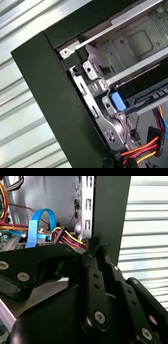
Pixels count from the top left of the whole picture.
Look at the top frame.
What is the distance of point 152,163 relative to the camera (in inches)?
13.18

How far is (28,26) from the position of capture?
0.368m

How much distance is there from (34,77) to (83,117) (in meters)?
0.054

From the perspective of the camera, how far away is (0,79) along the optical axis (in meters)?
0.389

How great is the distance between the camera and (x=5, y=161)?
1.312 feet

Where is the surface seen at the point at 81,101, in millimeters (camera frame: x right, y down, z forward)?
(-2, 14, 174)

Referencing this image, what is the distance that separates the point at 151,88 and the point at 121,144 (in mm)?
55

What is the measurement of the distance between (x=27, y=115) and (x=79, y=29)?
255 mm

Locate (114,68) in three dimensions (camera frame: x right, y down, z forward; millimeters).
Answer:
(49, -26, 329)

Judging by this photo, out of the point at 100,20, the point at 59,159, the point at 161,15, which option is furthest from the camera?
the point at 59,159

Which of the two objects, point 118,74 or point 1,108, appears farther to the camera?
point 1,108

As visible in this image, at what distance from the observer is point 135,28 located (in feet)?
1.050

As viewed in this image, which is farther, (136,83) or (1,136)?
(1,136)

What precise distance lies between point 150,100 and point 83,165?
0.269 feet

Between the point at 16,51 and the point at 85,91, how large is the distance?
0.068m

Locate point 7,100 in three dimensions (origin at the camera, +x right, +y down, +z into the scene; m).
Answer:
(-0.137, 0.030, 0.390)

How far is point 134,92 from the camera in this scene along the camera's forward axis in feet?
0.593

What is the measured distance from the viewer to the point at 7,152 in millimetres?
398

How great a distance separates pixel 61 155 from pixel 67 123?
219 mm

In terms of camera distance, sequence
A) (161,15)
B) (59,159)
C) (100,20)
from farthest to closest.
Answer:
(59,159)
(161,15)
(100,20)

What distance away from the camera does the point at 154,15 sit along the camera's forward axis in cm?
31.1

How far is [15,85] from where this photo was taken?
0.384 m
